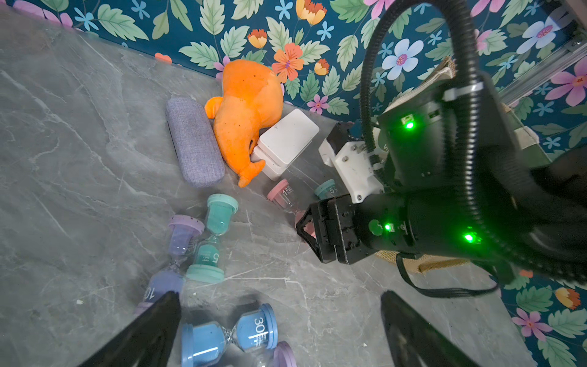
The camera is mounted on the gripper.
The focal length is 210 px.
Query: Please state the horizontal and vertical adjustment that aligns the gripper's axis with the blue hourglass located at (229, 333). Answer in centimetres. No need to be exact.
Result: 6 centimetres left, 15 centimetres down
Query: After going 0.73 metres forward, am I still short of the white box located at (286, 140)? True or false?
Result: false
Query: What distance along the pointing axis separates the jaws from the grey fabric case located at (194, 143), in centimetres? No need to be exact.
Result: about 23 centimetres
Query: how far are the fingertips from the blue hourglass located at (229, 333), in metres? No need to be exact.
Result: about 0.18 metres
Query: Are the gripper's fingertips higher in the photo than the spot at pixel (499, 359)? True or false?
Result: true
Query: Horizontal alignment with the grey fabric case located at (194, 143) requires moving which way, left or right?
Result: left
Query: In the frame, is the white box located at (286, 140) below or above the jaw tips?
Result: above
